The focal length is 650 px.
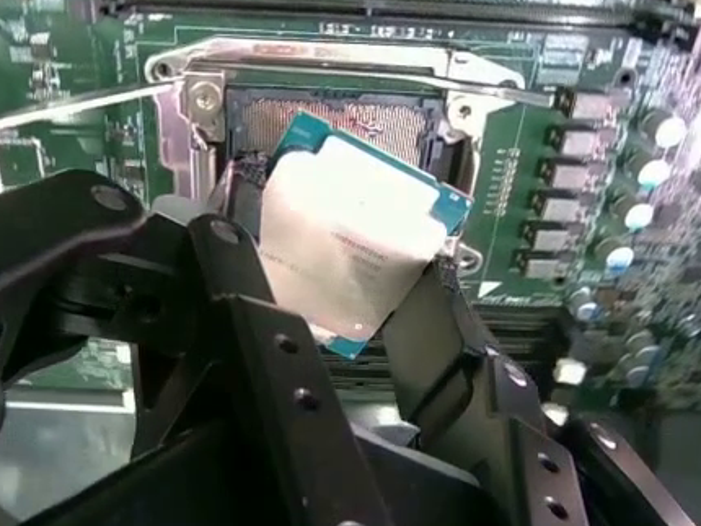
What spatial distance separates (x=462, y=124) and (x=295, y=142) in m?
0.06

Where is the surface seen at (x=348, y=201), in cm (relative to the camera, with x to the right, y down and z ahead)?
(-0.1, -1.4, 14.4)

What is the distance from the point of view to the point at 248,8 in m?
0.16

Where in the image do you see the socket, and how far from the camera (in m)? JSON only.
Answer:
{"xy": [375, 118], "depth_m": 0.181}

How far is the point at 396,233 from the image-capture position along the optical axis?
0.490ft

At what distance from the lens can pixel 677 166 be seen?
0.20 metres

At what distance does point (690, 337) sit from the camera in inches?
9.27

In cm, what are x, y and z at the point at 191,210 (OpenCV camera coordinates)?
(-3.2, -1.0, 12.7)

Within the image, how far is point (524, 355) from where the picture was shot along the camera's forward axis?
229 millimetres

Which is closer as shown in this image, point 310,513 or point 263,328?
point 310,513

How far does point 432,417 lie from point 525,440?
3.1 centimetres

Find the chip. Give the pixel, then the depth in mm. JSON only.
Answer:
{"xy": [364, 223], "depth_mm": 147}

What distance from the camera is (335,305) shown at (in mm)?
159

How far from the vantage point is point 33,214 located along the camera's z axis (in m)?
0.09

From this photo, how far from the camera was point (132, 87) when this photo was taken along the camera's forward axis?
0.567 ft

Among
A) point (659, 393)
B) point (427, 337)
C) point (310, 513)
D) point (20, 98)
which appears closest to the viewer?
point (310, 513)

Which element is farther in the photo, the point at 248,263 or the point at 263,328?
the point at 248,263

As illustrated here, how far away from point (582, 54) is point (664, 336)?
0.11 m
